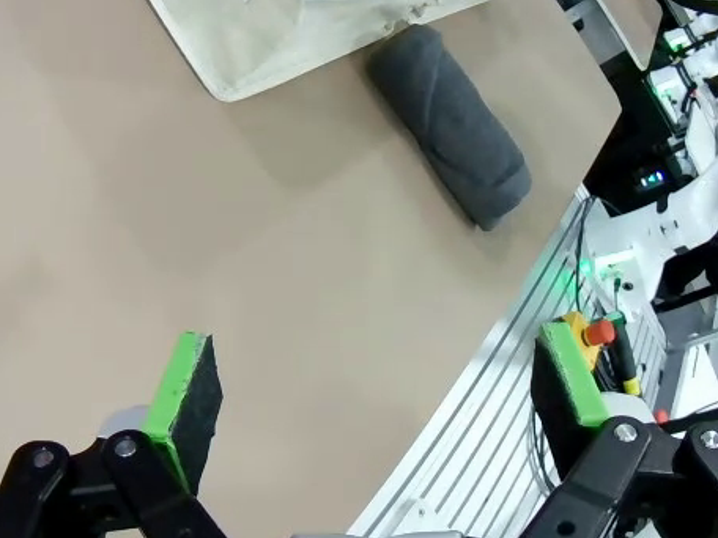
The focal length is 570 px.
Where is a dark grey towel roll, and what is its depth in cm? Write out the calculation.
Position in the image: (474, 156)
Opposite edges: (393, 40), (511, 209)
Span in the image = sqrt((511 - 393)^2 + (209 - 40)^2) = 206 px
Physical span ≈ 20.5 cm
Depth = focal length * physical span / span in the image = 570 * 20.5 / 206 = 56.7 cm
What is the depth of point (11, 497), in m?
0.07
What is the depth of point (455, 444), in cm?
65.6
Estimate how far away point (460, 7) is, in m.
0.76
